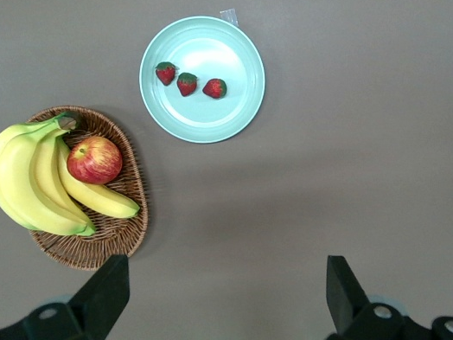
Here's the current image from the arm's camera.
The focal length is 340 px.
**Question:** On the wrist camera, does the arm need to shift up or down to be pointed dead at the strawberry at (215,88)?
**Answer:** up

**Question:** If we only count the gripper's forward direction, how far is the strawberry at (215,88) from the fingertips (m)? Round it.
**Answer:** 0.37 m

**Question:** Q: fingertip offset to the plate at (207,48) in gripper frame (m)? Round it.
**Answer:** left: 0.06 m, then up: 0.17 m, then forward: 0.39 m

**Question:** Sideways adjustment for the red-yellow apple (m)? Round it.
**Answer:** left: 0.22 m

**Question:** If the end effector travels 0.2 m straight along where it's pointed, does it stop short of the red-yellow apple?
**Answer:** yes

**Question:** Which way is the strawberry at (215,88) from the gripper, left or right?
**Answer:** left

